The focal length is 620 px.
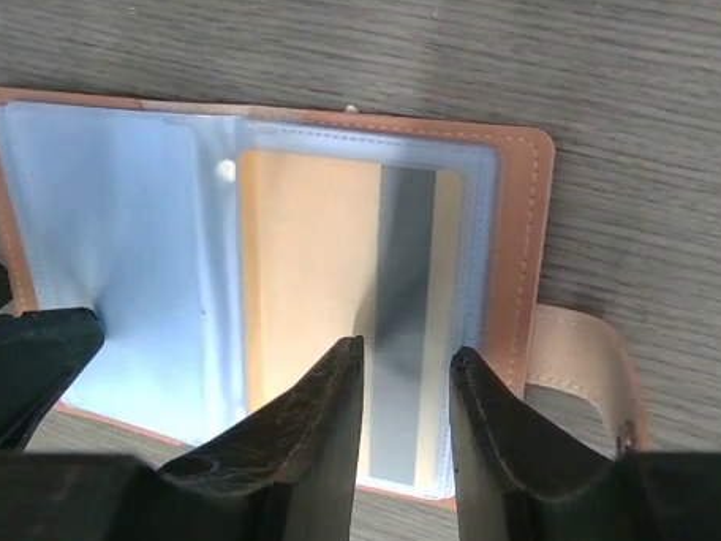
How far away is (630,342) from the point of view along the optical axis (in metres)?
0.14

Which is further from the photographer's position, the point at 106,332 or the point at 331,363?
the point at 106,332

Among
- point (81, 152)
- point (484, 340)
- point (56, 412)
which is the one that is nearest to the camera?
point (484, 340)

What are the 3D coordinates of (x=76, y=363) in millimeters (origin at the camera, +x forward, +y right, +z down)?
(182, -80, 26)

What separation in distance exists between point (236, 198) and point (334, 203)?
0.086 feet

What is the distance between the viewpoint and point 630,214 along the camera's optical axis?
13.2 centimetres

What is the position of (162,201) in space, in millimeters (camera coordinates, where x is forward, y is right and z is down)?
(166, -51, -18)

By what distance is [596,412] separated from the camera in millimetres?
148

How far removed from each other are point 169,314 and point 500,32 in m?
0.12

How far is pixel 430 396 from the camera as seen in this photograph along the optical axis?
157mm

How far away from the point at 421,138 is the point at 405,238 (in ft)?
0.08

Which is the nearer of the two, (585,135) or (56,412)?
(585,135)

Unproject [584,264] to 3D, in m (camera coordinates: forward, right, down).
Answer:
(0.139, 0.051, -0.001)

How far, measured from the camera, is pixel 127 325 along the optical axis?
0.19 metres

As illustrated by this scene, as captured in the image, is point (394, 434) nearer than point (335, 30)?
No

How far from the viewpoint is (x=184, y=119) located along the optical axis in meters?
0.16

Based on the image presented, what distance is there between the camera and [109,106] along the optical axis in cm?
16.8

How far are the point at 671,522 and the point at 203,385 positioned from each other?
0.543 feet

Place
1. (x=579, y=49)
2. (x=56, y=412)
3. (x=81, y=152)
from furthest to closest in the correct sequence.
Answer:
(x=56, y=412)
(x=81, y=152)
(x=579, y=49)

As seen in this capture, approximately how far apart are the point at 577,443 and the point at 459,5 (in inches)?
3.69

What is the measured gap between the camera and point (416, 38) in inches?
5.37

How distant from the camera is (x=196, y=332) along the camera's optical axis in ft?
0.58
